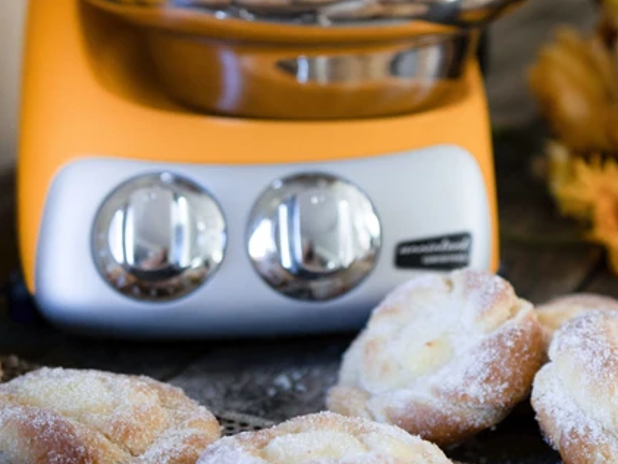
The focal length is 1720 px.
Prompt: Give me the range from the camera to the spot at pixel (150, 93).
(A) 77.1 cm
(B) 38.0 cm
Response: A

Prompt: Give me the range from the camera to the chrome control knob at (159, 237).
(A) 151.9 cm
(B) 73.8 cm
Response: B

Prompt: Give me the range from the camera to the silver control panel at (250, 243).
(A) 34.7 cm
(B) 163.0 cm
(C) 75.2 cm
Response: C

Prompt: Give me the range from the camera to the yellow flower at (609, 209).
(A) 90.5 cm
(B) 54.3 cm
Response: A

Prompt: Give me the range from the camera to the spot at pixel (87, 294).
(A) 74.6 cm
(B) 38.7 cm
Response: A

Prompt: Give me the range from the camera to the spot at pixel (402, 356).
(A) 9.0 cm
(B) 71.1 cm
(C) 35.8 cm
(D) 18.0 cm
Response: B

